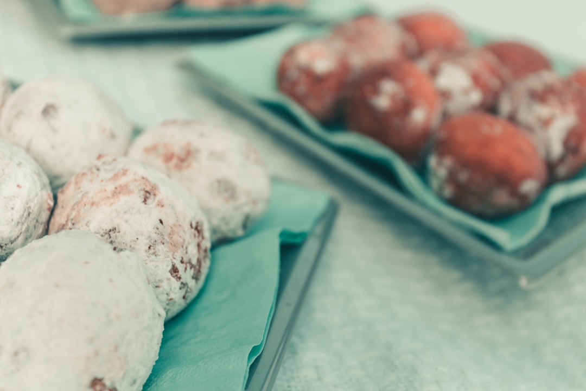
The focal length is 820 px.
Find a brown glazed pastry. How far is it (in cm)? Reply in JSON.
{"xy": [485, 165], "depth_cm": 35.0}
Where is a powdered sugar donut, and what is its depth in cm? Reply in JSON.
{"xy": [141, 223], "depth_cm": 25.6}
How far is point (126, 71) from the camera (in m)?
0.464
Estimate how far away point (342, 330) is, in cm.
30.5
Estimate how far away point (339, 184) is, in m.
0.402
